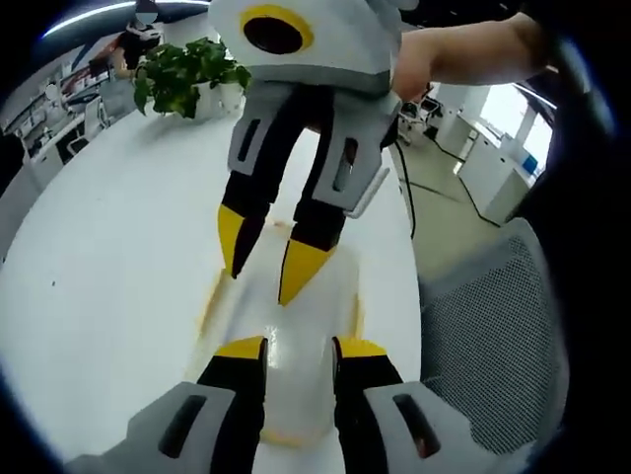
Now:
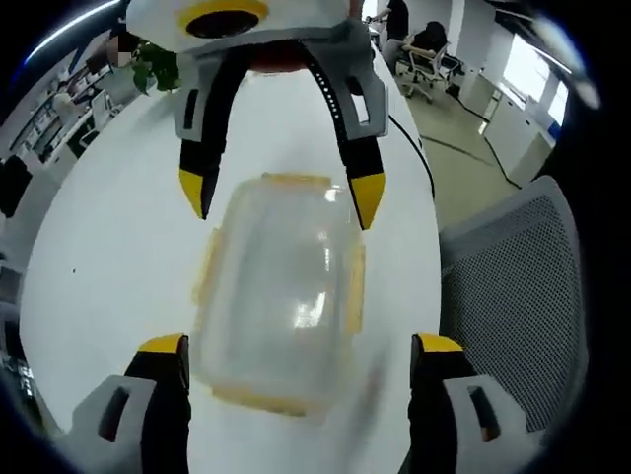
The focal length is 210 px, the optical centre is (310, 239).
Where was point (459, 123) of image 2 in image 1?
[435, 165]
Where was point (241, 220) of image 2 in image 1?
hidden
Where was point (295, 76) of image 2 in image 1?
hidden
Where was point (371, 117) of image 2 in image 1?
moved
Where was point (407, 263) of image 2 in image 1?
[391, 305]
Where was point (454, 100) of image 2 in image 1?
[431, 141]
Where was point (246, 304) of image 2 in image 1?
hidden
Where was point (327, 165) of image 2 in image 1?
hidden
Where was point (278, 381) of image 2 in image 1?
[275, 416]
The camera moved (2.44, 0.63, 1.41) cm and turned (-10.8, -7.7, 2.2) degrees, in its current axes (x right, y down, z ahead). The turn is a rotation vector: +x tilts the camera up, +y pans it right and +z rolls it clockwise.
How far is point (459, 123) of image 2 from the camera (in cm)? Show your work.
In image 1: (435, 165)
Lens distortion: too large to triangulate
Depth by eye ≈ 171.2 cm
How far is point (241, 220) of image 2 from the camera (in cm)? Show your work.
In image 1: hidden, so can't triangulate
Depth by eye ≈ 24.2 cm
